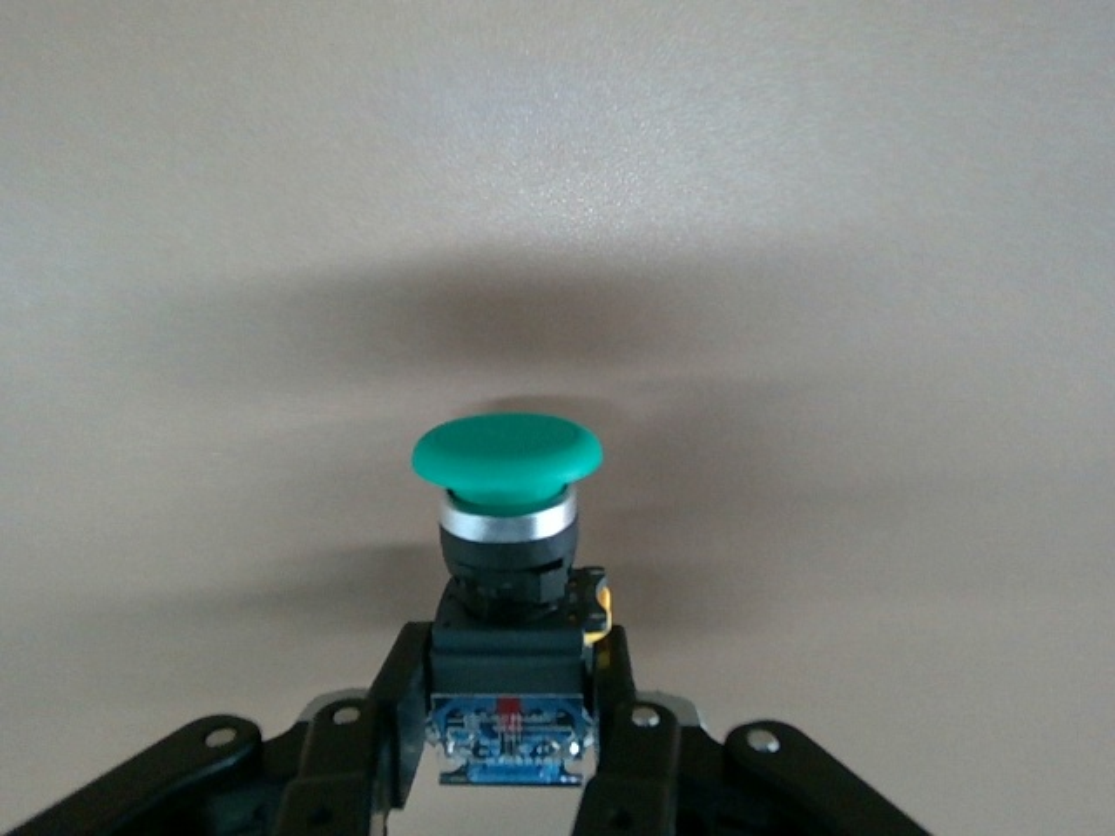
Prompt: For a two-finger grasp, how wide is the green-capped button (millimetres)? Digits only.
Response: 37

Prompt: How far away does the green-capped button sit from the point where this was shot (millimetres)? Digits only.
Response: 129

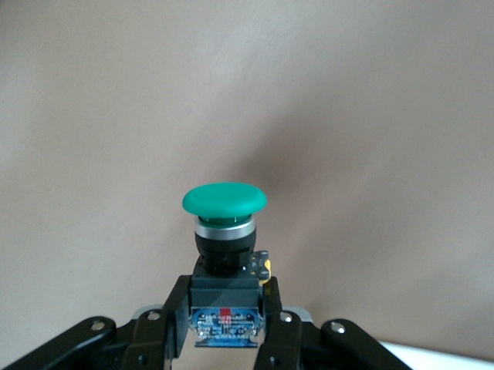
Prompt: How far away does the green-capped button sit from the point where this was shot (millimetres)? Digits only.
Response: 132

